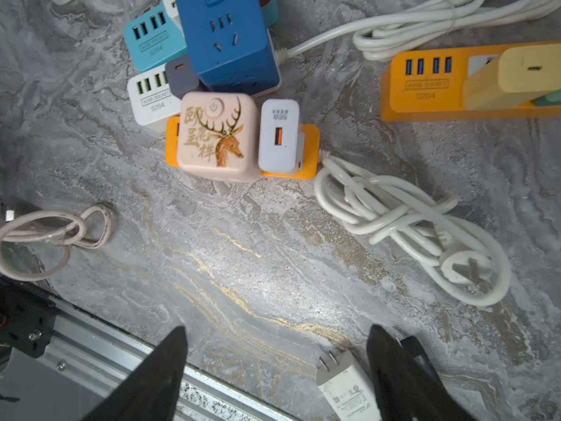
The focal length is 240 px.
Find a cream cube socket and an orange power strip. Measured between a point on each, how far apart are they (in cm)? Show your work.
Cream cube socket: pixel (218, 132), depth ≈ 17.4 cm
Orange power strip: pixel (426, 75), depth ≈ 20.6 cm
Gap in the image plane ≈ 18.3 cm
Depth gap = 20.6 − 17.4 = 3.2 cm
Distance = √(gap in the image plane² + depth gap²) = √(18.3² + 3.2²) = 18.6 cm
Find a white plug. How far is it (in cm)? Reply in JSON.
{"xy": [281, 136], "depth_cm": 17.6}
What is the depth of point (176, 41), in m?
0.237
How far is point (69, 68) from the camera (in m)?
0.288
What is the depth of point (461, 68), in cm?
20.2
